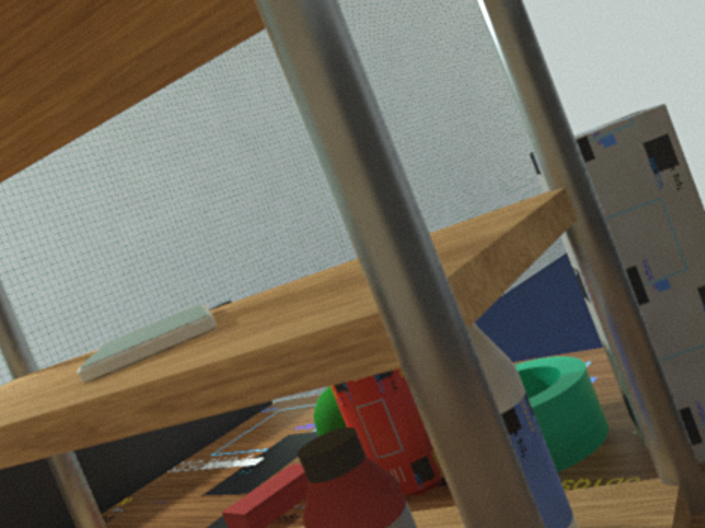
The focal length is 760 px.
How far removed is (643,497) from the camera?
403 mm

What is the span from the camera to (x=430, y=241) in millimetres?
212

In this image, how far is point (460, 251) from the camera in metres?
0.292

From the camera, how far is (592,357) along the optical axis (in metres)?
0.716

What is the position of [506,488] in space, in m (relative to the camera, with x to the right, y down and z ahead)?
(0.043, 0.062, 0.212)

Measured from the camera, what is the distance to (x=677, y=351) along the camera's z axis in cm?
44.2

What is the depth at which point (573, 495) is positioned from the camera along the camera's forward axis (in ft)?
1.426

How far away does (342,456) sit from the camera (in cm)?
34.9

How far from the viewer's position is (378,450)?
560 mm

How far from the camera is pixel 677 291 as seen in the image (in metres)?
0.437

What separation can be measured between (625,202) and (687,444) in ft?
0.448

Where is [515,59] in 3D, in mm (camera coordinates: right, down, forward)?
(83, -105, 382)

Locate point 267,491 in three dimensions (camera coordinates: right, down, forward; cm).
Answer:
(-7.2, 19.2, 64.7)
